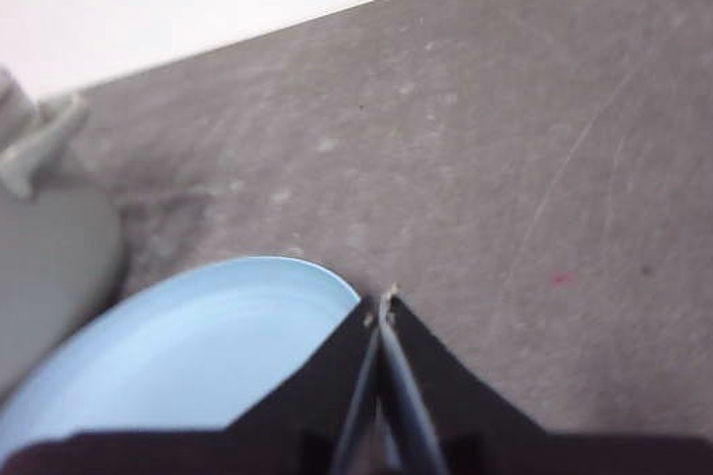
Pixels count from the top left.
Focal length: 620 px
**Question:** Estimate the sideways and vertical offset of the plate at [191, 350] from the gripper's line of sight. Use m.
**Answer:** left: 0.099 / down: 0.125

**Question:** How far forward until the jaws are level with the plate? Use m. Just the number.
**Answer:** 0.161

